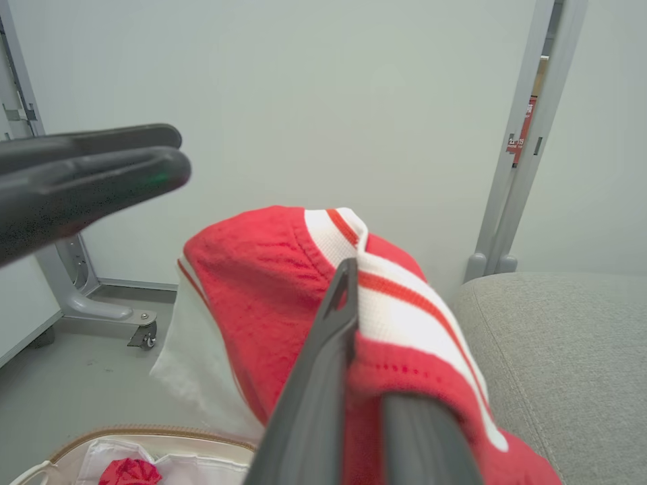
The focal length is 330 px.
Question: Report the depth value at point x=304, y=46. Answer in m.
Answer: approximately 0.583 m

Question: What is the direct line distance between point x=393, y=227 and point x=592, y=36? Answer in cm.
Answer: approximately 48.4 cm

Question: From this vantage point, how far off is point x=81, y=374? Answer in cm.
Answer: approximately 71.4 cm

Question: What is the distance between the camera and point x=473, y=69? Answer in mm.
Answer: approximately 561 mm

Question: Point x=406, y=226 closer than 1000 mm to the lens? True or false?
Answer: true

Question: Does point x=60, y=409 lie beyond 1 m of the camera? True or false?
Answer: false

